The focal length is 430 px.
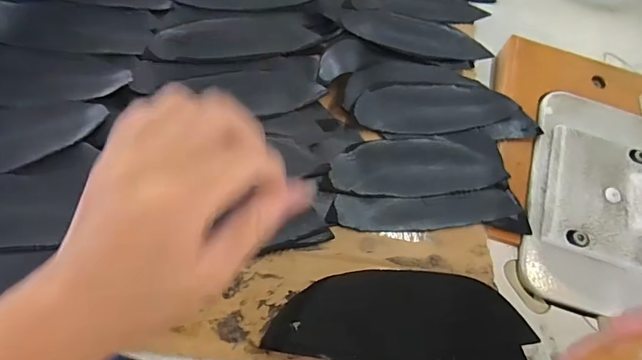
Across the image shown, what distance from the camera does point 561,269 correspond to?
1.050 feet

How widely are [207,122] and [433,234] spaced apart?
19.3 centimetres

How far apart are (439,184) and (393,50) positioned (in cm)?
12.8

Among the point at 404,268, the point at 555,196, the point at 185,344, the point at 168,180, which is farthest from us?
the point at 555,196

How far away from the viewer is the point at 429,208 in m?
0.320

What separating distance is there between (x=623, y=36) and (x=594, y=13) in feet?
0.139

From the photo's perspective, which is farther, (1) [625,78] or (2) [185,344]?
(1) [625,78]

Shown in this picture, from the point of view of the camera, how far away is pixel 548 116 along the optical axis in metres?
0.361

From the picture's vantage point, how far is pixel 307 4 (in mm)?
380

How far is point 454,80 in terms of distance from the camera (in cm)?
37.9

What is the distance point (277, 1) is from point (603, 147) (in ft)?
0.973

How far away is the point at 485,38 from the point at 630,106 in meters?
0.141

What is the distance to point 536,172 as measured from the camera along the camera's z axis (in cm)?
34.4

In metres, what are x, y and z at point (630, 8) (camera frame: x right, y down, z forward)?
(0.341, -0.189, 0.477)

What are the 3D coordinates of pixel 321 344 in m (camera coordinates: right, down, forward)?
(0.000, 0.102, 0.268)

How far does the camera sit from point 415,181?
1.078 ft

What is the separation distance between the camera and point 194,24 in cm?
35.9

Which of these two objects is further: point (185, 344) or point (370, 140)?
point (370, 140)

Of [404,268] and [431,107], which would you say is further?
[431,107]

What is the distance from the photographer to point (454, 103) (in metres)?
0.357

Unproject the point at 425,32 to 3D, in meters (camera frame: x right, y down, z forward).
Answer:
(0.095, -0.134, 0.393)

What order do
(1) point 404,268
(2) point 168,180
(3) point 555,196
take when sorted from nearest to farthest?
1. (2) point 168,180
2. (1) point 404,268
3. (3) point 555,196

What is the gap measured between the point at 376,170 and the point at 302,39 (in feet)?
0.427
